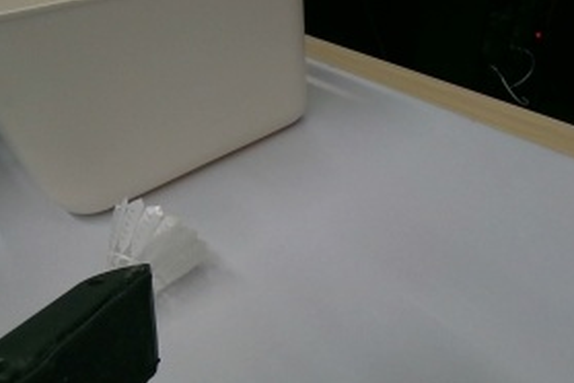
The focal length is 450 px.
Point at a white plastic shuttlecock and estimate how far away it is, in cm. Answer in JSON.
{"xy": [151, 239], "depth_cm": 25.8}
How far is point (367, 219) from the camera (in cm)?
33.2
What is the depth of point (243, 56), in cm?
34.9
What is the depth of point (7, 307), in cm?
28.4
